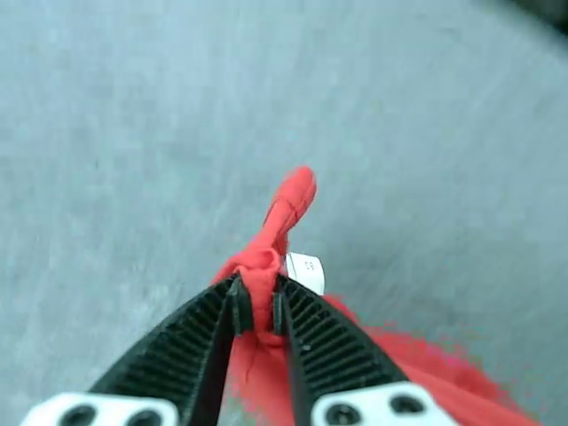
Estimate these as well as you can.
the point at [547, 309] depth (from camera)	34.5 cm.
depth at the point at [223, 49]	32.9 cm.
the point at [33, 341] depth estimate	28.4 cm.
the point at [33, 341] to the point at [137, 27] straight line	24.6 cm.
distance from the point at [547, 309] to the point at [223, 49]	34.8 cm.
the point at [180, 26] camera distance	32.6 cm.
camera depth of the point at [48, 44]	30.8 cm.
